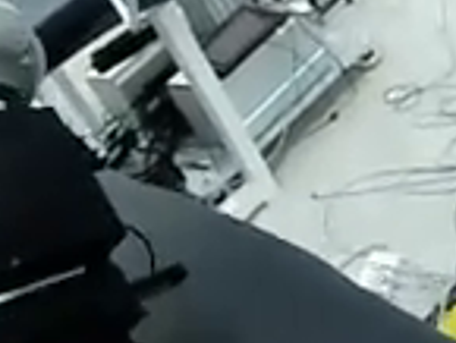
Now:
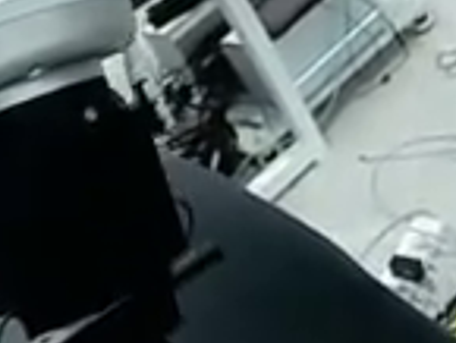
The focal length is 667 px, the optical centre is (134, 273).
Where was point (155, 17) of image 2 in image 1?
[99, 61]
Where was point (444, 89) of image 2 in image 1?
[394, 124]
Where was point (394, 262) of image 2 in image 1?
hidden
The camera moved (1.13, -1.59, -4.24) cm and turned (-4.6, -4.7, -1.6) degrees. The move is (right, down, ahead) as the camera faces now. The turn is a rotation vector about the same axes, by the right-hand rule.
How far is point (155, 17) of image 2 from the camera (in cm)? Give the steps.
Same point in image 1: (99, 61)
Lens distortion: too large to triangulate
Estimated depth ≈ 221.0 cm
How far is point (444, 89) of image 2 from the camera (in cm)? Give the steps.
Same point in image 1: (394, 124)
Lens distortion: too large to triangulate
Estimated depth ≈ 160.4 cm
